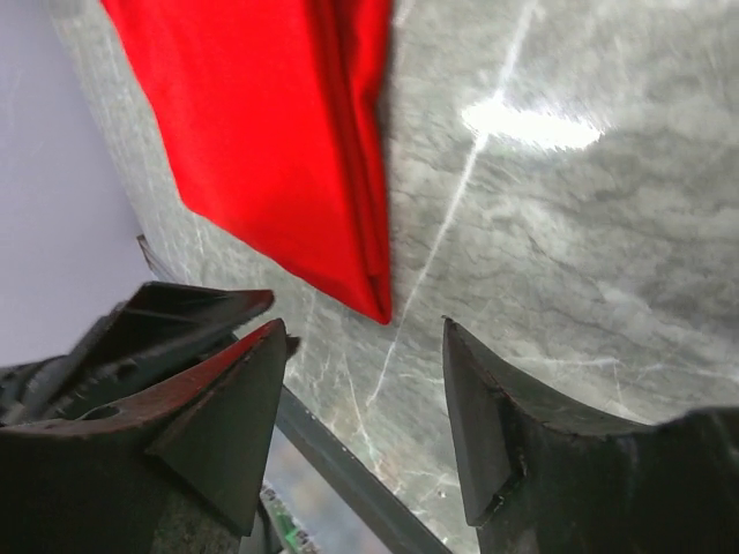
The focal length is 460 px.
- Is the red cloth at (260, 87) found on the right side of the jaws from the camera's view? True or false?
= False
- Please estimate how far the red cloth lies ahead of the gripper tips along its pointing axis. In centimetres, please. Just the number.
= 12.7
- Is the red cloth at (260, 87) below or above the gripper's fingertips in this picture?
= Above
